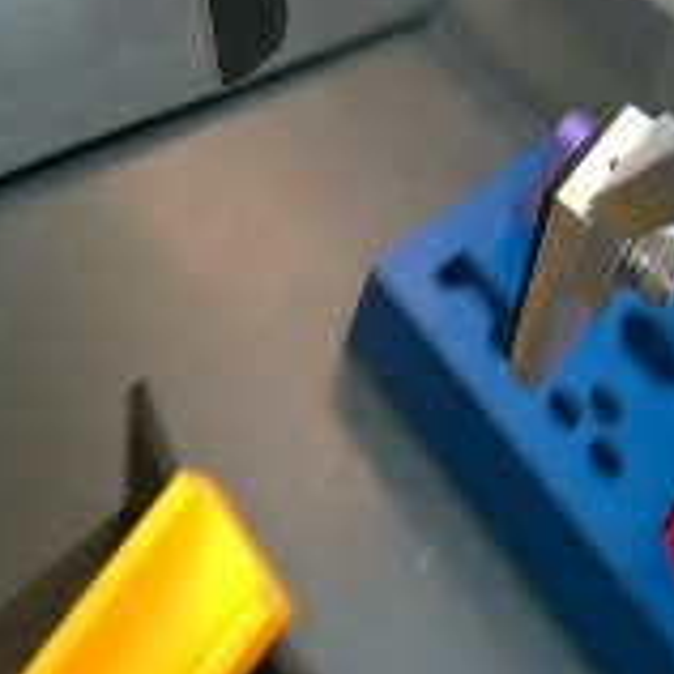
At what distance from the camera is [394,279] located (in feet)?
1.14

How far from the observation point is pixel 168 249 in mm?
381

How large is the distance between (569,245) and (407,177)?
14.41 inches

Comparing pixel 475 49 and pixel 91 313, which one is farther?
pixel 475 49

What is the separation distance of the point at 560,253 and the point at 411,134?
15.62 inches

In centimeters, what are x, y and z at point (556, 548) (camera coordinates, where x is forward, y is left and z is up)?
(31.6, -10.4, -7.5)

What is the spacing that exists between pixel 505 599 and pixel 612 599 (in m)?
0.05

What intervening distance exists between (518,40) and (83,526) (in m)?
0.45

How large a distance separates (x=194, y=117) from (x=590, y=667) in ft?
1.11

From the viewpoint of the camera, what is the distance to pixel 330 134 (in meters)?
0.47

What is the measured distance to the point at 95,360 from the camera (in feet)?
1.09

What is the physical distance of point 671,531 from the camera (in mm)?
312

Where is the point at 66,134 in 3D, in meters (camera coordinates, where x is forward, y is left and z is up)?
(0.382, 0.156, 0.088)

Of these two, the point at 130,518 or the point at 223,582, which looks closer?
the point at 223,582

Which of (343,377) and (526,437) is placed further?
(343,377)

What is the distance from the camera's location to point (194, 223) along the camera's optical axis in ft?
1.30

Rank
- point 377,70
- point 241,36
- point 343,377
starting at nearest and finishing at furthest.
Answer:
point 241,36, point 343,377, point 377,70

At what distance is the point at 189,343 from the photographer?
1.163 ft

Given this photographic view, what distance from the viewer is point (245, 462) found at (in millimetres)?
329

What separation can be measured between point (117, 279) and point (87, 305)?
0.02m

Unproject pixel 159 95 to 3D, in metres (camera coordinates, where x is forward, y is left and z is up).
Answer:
(0.421, 0.113, 0.115)

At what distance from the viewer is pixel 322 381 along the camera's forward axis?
366 millimetres

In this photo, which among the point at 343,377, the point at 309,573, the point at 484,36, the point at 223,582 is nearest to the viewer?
the point at 223,582
